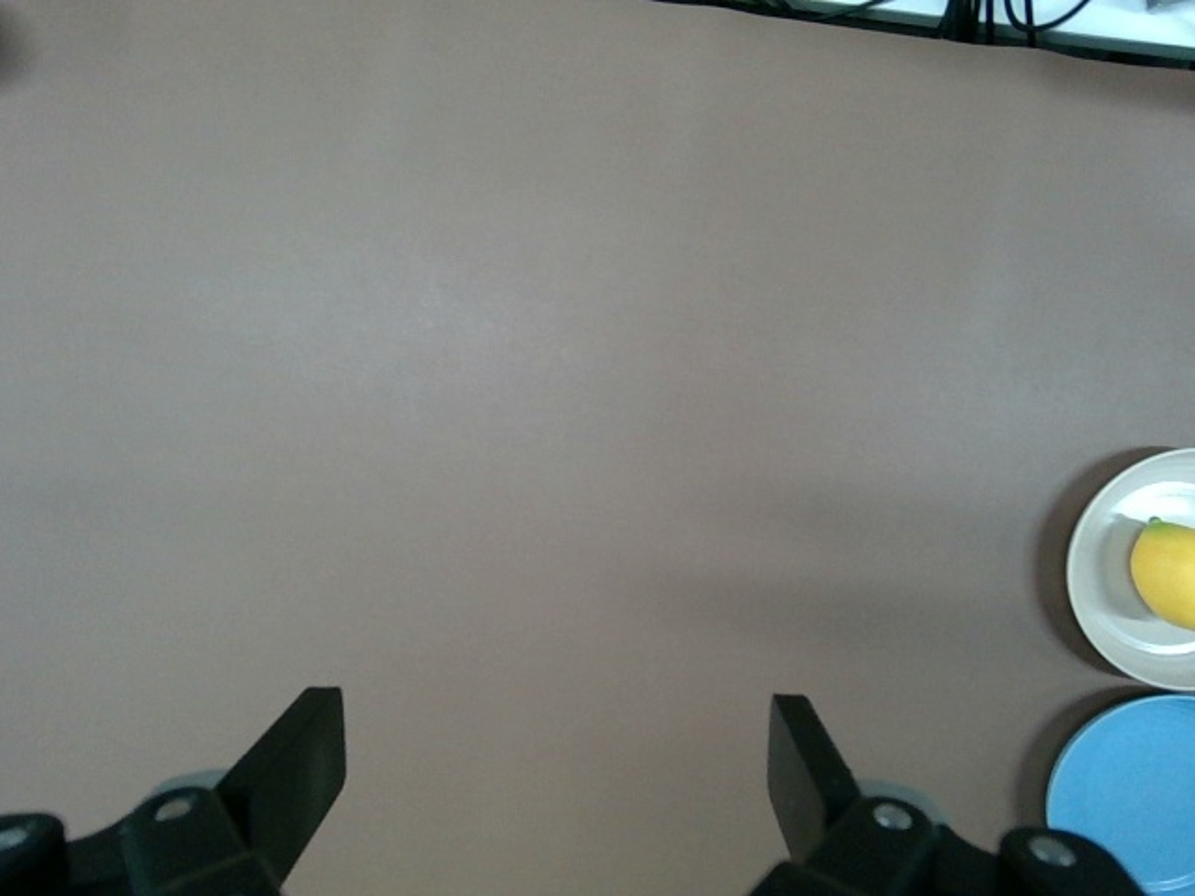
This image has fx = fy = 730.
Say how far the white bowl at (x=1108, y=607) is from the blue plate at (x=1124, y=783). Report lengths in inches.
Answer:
approx 6.0 in
